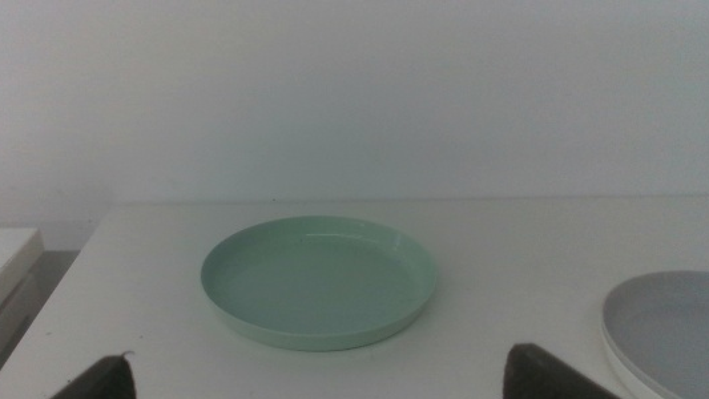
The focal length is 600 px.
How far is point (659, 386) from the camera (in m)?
0.338
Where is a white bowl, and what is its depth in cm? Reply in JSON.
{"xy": [655, 390], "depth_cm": 34.1}
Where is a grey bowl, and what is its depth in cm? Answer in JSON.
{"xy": [680, 319], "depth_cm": 42.7}
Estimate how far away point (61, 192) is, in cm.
63.3
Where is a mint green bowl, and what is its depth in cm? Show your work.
Location: (318, 281)
Edges: (202, 283), (435, 283)
Span in pixels = 435 - 202 = 233 px
True span ≈ 17.9 cm
Distance = focal length × true span / span in pixels = 600 × 17.9 / 233 = 46.1 cm
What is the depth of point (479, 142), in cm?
60.8
